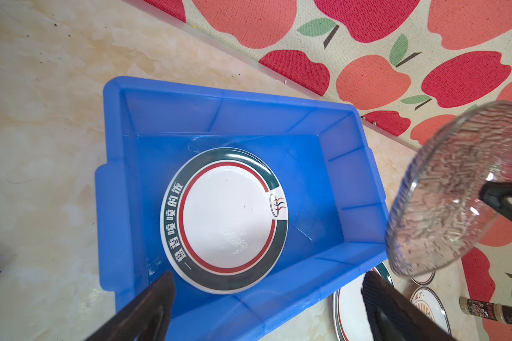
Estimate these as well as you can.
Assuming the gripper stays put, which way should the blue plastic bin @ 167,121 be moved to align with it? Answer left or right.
Right

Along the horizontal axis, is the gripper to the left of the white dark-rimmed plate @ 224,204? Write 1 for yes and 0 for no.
0

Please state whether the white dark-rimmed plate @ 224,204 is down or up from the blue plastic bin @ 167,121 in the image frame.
Down

